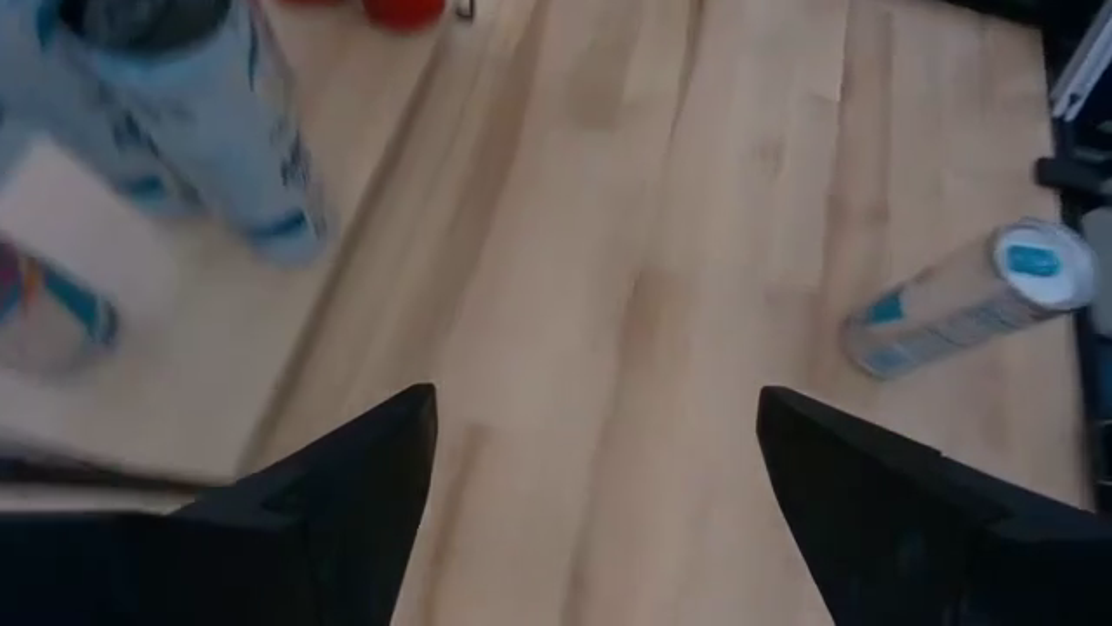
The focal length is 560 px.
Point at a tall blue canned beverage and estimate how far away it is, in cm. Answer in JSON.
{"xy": [183, 53], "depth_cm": 18.8}
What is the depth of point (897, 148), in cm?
47.3
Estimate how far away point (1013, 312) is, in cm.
28.1
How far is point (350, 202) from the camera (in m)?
0.348
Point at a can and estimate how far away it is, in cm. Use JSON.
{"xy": [1017, 279], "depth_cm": 27.4}
